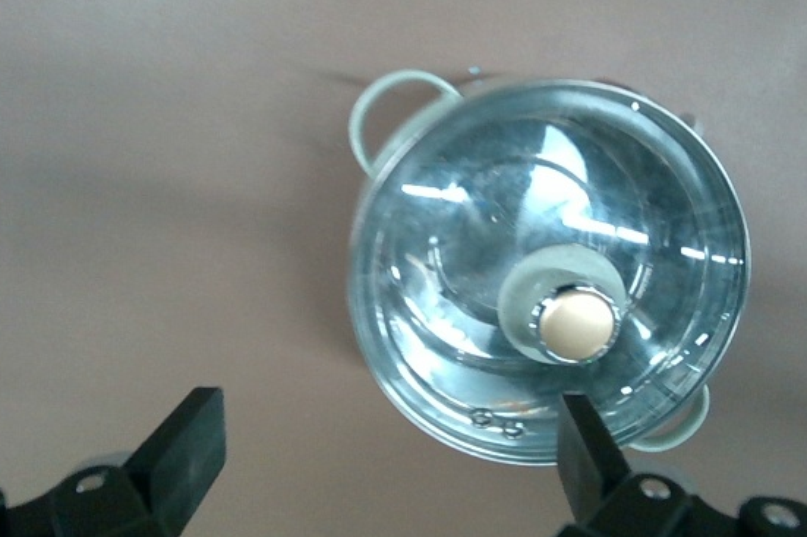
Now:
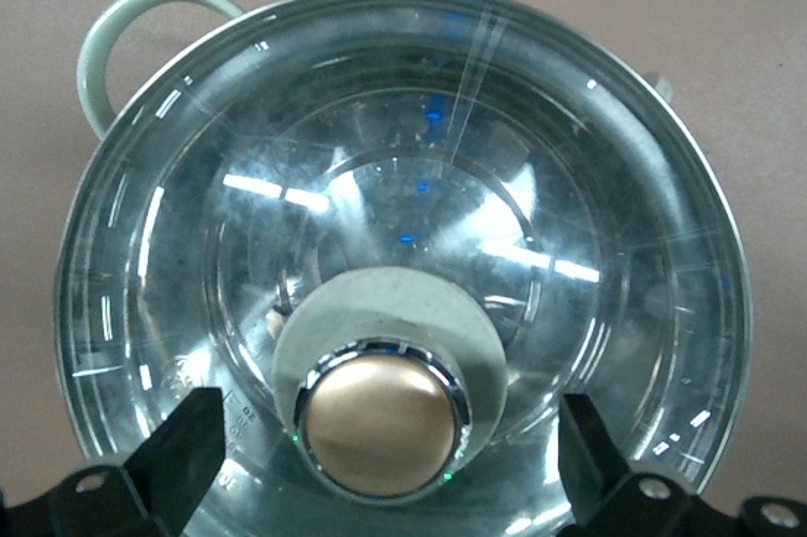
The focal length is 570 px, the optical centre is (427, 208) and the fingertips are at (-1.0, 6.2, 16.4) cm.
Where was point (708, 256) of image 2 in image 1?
[723, 222]
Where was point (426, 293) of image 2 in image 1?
[585, 257]
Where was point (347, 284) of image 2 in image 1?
[542, 255]
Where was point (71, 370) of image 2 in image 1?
[366, 318]
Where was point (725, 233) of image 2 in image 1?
[734, 208]
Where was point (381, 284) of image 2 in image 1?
[562, 254]
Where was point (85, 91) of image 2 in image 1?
[358, 137]
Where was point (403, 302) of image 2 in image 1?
[574, 263]
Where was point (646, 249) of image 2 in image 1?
[680, 218]
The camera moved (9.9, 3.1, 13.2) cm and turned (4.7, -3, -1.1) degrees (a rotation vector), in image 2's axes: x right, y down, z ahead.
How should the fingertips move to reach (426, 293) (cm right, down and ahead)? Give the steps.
Same point in image 1: (585, 257)
Lens distortion: small
Without the rotation = (585, 257) rotated by (-4.7, 3, 1.1) degrees = (618, 309)
Disparity in x = 618 − 426 = 192 px
Pixels from centre = 618 − 427 = 191 px
Depth = (focal length × move right − pixels from centre × move ahead) ÷ disparity = (570 × 9.9 − 191 × 13.2) ÷ 192 = (5643 − 2521.2) ÷ 192 = 3121.8 ÷ 192 = 16.3 cm
Right of the camera = (x − centre x) × depth ÷ focal length = (426 − 427) × 16.3 ÷ 570 = 0.0 cm
Down from the camera = (y − centre y) × depth ÷ focal length = (293 − 208) × 16.3 ÷ 570 = 2.4 cm
From the fingertips = (right, down, depth) − fingertips = (0.0, 2.4, 16.3) − (-1.0, 6.2, 16.4) = (1.0, -3.8, -0.1) cm
Would closing now pinch that exact spot? no
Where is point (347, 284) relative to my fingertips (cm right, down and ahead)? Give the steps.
Same point in image 1: (542, 255)
Lens distortion: small
Without the rotation = (542, 255) rotated by (-4.7, 3, 1.1) degrees = (573, 306)
Disparity in x = 573 − 347 = 226 px
Pixels from centre = 573 − 427 = 146 px
Depth = (focal length × move right − pixels from centre × move ahead) ÷ disparity = (570 × 9.9 − 146 × 13.2) ÷ 226 = (5643 − 1927.2) ÷ 226 = 3715.8 ÷ 226 = 16.4 cm
Right of the camera = (x − centre x) × depth ÷ focal length = (347 − 427) × 16.4 ÷ 570 = -2.3 cm
Down from the camera = (y − centre y) × depth ÷ focal length = (284 − 208) × 16.4 ÷ 570 = 2.2 cm
From the fingertips = (right, down, depth) − fingertips = (-2.3, 2.2, 16.4) − (-1.0, 6.2, 16.4) = (-1.3, -4.0, 0.0) cm
Would closing now pinch that exact spot? no
